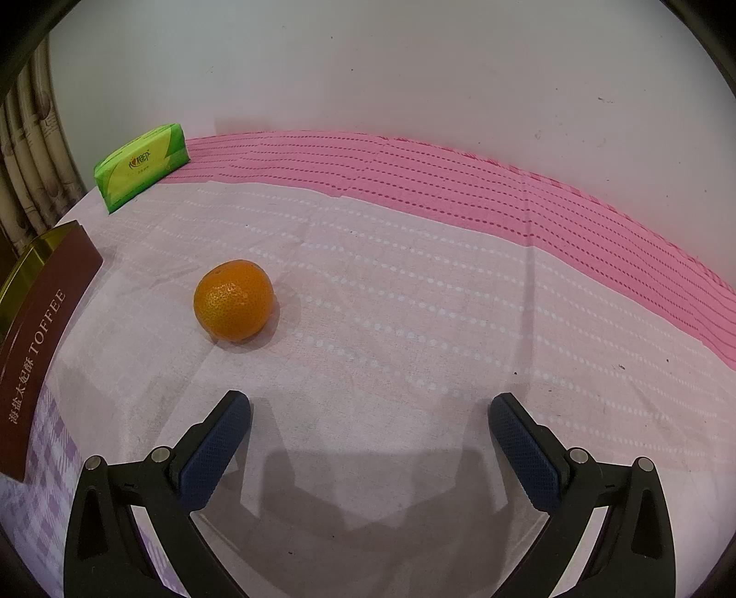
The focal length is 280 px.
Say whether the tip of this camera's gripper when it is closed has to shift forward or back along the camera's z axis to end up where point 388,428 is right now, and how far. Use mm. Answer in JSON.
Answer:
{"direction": "back", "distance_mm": 23}

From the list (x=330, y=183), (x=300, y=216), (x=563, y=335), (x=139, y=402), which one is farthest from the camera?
(x=330, y=183)

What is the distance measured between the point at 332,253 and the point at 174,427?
12.8cm

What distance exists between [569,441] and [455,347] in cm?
7.5

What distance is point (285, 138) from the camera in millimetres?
291

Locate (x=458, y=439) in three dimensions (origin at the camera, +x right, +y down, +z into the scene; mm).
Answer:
(36, 51, 102)

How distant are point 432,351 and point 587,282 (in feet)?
0.438

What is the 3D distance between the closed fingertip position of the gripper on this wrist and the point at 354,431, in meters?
0.027

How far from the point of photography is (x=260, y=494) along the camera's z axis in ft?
0.287

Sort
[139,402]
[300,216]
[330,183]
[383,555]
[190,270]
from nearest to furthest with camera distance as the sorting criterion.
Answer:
[383,555] < [139,402] < [190,270] < [300,216] < [330,183]

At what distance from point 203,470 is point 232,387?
5.1 centimetres

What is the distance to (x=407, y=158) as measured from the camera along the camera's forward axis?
0.246 meters

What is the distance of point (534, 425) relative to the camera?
0.078 m

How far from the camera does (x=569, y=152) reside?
21.1 centimetres

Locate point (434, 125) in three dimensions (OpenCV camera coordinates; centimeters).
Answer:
(7.1, -20.2, 25.5)

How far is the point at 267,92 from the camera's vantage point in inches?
10.77

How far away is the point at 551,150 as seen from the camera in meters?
0.221

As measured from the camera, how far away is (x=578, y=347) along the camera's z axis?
12.6 cm

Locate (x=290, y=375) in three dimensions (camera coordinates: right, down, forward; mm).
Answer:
(-34, 28, 119)

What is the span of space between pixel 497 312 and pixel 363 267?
77 millimetres

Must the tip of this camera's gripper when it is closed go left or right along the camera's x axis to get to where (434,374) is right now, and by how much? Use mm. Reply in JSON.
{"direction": "right", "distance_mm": 28}

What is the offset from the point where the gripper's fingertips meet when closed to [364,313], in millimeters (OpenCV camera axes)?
(-3, -36, 10)

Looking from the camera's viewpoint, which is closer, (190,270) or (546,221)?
(190,270)

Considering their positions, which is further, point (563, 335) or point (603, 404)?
point (563, 335)

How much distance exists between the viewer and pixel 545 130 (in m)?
0.208

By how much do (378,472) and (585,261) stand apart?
0.203 m

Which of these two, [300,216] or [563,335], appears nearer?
[563,335]
